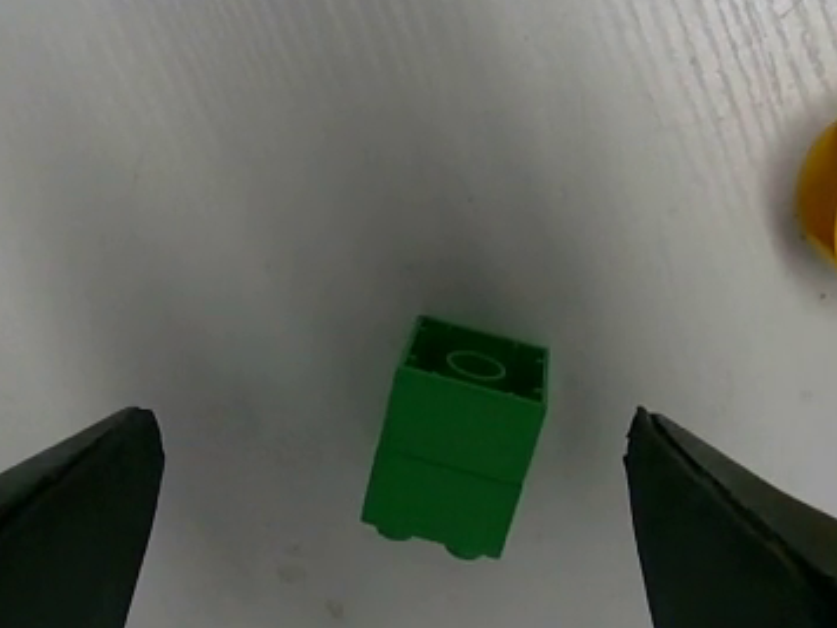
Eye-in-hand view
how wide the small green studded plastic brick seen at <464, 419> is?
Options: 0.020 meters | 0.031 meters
0.031 meters
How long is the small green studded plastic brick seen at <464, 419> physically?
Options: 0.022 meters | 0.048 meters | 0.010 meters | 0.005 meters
0.048 meters
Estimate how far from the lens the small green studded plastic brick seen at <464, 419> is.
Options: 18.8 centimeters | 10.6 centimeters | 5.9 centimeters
18.8 centimeters
